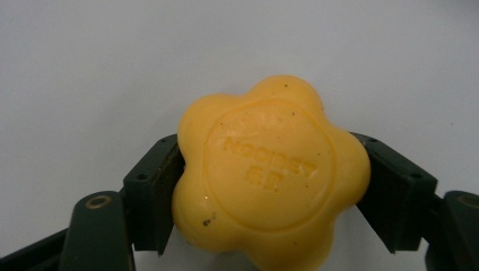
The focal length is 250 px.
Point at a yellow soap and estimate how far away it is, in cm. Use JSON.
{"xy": [277, 173], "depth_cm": 6.1}
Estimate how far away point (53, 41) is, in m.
0.125
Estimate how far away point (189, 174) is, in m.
0.064
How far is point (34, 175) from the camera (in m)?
0.107
